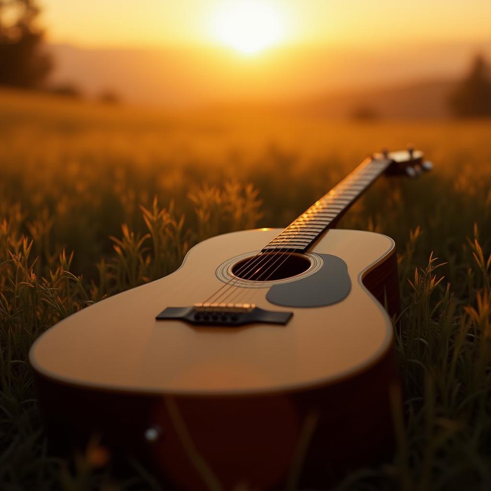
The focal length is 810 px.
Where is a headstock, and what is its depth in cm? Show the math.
Pixel: (405, 162)
Edges: (373, 157), (432, 166)
Size in pixels = √((432 - 373)² + (166 - 157)²) = 60 px
Physical size ≈ 12.7 cm
Distance = focal length × physical size / size in pixels = 810 × 12.7 / 60 = 171.4 cm
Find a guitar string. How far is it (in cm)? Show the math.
Pixel: (273, 251)
Edges: (205, 301), (371, 161)
Size in pixels = √((371 - 205)² + (301 - 161)²) = 217 px
Physical size ≈ 32.2 cm
Distance = focal length × physical size / size in pixels = 810 × 32.2 / 217 = 120.2 cm
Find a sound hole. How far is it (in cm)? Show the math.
Pixel: (271, 267)
Edges: (231, 271), (309, 262)
Size in pixels = √((309 - 231)² + (271 - 262)²) = 79 px
Physical size ≈ 11.5 cm
Distance = focal length × physical size / size in pixels = 810 × 11.5 / 79 = 117.9 cm
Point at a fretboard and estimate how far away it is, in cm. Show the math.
Pixel: (328, 208)
Edges: (263, 251), (387, 158)
Size in pixels = √((387 - 263)² + (251 - 158)²) = 155 px
Physical size ≈ 26.0 cm
Distance = focal length × physical size / size in pixels = 810 × 26.0 / 155 = 135.9 cm
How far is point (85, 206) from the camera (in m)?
1.995
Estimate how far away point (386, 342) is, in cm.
90.8
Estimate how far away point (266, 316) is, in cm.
97.8
